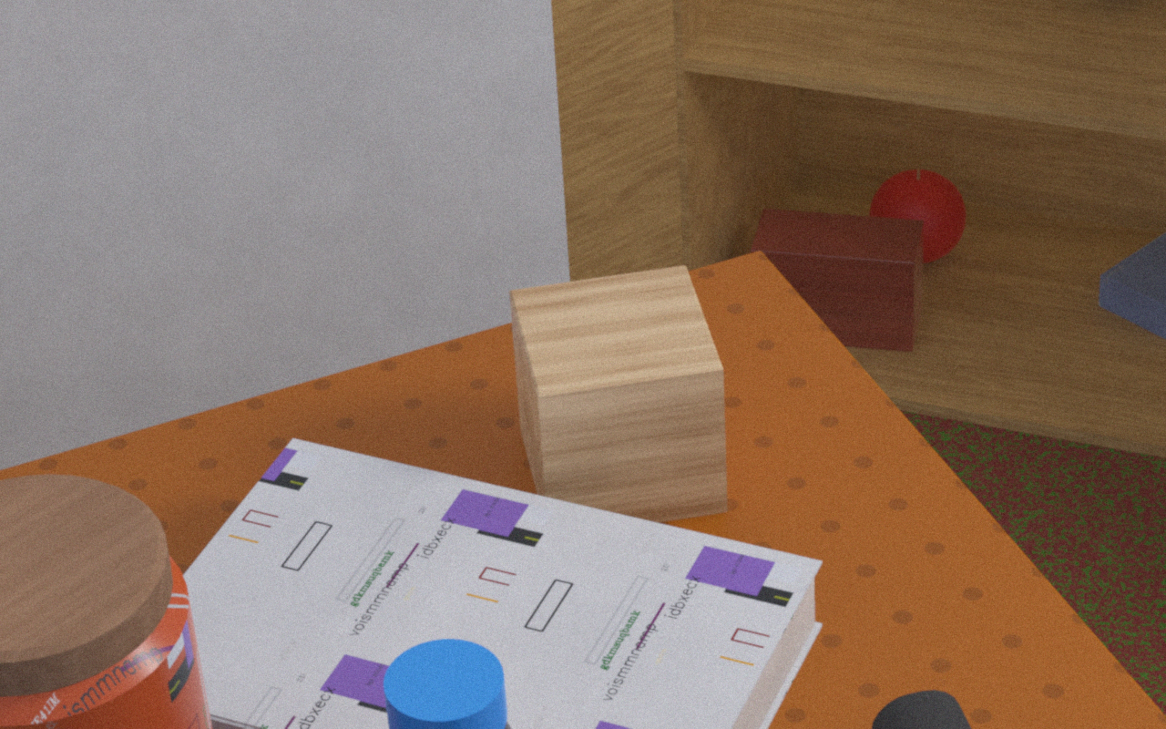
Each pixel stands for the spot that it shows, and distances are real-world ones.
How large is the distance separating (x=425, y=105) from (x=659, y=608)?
0.447 m

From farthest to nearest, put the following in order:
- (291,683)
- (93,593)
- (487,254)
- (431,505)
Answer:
(487,254) → (431,505) → (291,683) → (93,593)

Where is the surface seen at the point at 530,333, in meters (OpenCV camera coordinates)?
(-0.017, -0.010, 0.957)

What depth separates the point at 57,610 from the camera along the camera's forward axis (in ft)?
2.360

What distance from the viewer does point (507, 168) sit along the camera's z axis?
1.325 meters

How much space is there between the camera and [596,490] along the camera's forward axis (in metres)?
0.957

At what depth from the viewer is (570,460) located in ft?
3.109

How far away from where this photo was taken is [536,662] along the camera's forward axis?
878mm

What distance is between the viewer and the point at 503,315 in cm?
137.0

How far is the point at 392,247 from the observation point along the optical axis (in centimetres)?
132.3

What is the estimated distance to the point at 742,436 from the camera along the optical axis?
1.006 m

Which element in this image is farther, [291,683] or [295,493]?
[295,493]

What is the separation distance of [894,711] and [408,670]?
0.185 meters

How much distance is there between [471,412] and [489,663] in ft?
1.008

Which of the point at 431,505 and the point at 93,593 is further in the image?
the point at 431,505

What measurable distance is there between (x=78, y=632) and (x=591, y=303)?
299 millimetres

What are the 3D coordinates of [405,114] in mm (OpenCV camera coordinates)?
(-79, -111, 1287)

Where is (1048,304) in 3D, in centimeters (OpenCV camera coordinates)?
(37.0, -4.7, 230.4)

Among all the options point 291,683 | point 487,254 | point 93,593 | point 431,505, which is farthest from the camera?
point 487,254

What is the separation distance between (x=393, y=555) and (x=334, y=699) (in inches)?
2.64

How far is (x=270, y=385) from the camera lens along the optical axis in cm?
133.8

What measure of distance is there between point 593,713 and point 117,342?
494mm
